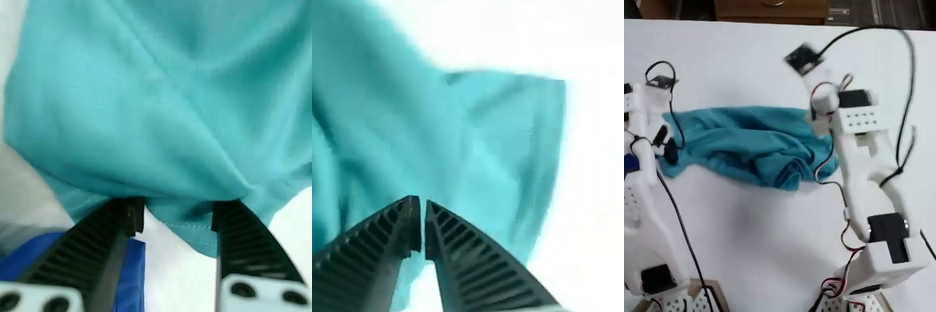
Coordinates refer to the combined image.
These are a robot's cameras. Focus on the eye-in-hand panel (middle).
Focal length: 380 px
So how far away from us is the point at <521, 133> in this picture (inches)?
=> Approximately 8 in.
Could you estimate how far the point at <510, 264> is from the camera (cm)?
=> Looks like 10 cm.
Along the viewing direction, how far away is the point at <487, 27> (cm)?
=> Depth: 21 cm.
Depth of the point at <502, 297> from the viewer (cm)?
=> It's 9 cm away.
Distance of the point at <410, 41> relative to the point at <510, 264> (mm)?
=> roughly 136 mm
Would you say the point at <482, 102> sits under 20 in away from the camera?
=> Yes
